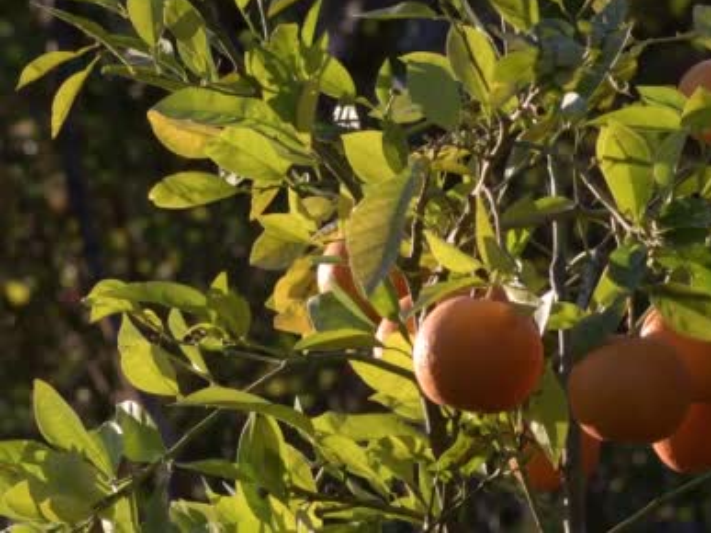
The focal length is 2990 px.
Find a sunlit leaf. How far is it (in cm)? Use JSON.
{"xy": [190, 190], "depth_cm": 193.9}
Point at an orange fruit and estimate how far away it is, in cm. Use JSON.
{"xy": [478, 355], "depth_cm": 163.8}
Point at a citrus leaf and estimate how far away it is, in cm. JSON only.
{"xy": [381, 226], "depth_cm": 159.4}
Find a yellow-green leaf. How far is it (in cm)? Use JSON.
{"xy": [67, 98], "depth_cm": 197.1}
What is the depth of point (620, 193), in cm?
171.3
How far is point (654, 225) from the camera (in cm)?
170.6
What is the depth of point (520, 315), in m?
1.670
